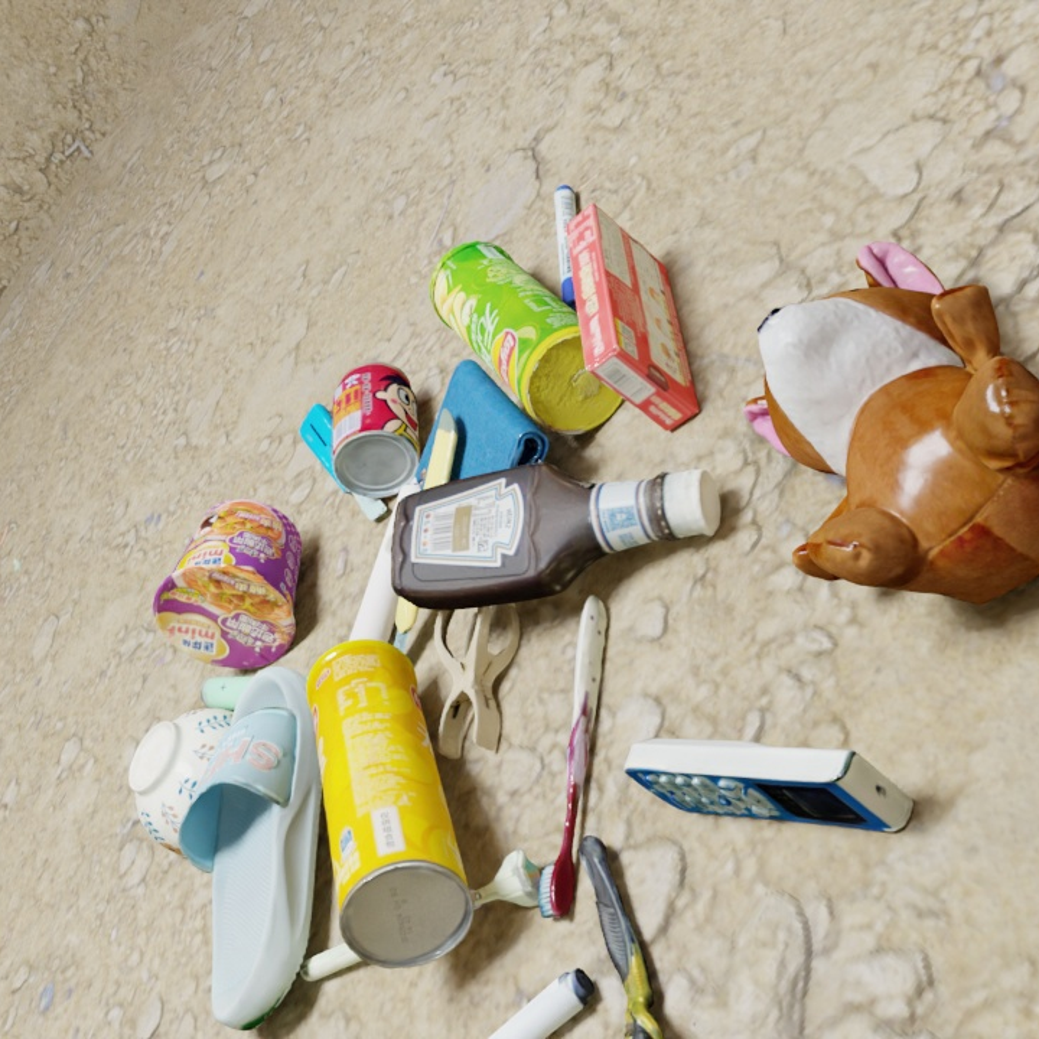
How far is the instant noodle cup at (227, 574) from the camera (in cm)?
103.5
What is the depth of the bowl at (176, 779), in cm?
98.3
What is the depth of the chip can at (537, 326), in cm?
92.3
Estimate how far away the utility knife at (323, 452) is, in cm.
108.7
